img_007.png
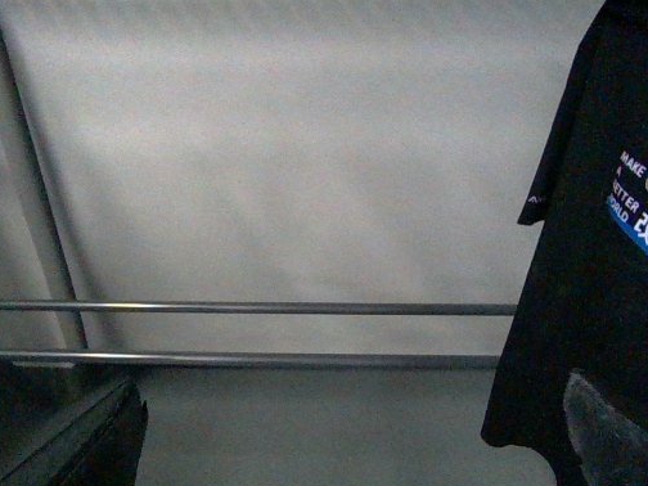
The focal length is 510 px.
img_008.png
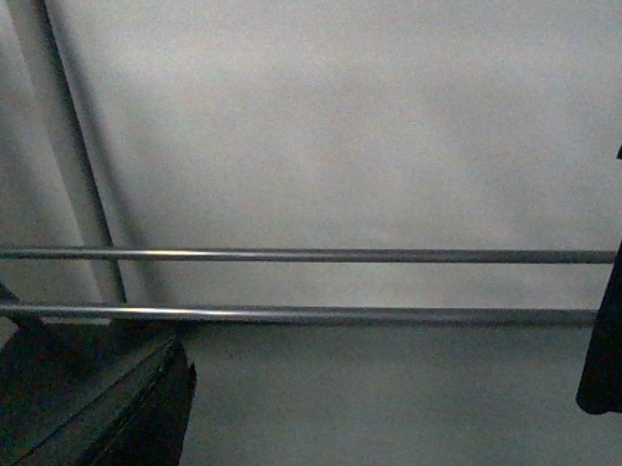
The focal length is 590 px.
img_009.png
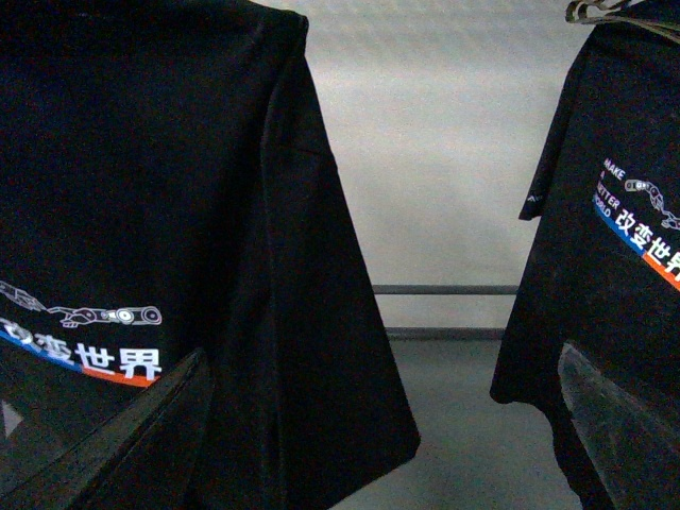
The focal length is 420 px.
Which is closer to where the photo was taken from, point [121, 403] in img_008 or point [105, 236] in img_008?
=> point [121, 403] in img_008
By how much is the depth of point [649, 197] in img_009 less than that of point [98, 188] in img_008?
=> 101.2 cm
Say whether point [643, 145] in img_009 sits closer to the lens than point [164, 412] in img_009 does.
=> no
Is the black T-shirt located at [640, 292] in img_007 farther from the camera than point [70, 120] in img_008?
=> no
